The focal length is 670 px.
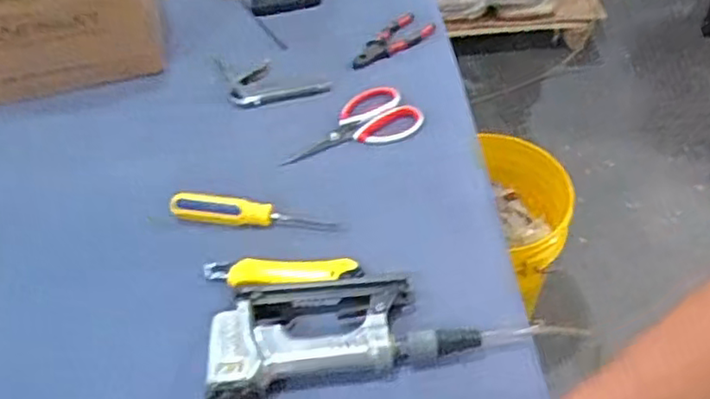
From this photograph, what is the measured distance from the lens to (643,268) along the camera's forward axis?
1758 mm

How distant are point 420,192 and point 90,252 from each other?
0.39 metres

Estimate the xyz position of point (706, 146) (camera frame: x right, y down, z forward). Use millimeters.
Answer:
(1002, -152, 1873)

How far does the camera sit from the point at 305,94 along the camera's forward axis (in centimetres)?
93.1

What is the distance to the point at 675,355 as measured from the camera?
1.267ft

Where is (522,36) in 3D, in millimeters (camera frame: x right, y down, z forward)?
(540, -522, 2138)

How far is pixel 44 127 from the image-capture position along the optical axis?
2.923 ft

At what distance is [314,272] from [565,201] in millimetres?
782

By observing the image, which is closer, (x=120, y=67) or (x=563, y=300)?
(x=120, y=67)

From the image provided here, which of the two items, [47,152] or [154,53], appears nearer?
[47,152]

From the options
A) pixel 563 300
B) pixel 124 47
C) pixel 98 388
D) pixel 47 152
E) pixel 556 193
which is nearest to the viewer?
pixel 98 388

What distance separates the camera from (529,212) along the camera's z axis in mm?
1454

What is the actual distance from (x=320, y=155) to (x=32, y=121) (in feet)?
1.29

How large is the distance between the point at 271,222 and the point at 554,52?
1.67m

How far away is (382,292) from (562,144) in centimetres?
134.6

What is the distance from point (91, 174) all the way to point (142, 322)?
228 millimetres

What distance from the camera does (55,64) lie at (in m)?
0.93

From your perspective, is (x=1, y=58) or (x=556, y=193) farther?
(x=556, y=193)

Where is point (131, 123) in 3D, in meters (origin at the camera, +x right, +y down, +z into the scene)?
(-0.295, -0.100, 0.902)

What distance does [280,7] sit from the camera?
1058 millimetres

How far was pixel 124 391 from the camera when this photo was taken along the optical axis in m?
0.66

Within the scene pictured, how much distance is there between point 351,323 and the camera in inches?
26.28

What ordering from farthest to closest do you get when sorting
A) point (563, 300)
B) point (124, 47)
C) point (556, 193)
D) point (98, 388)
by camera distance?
point (563, 300), point (556, 193), point (124, 47), point (98, 388)
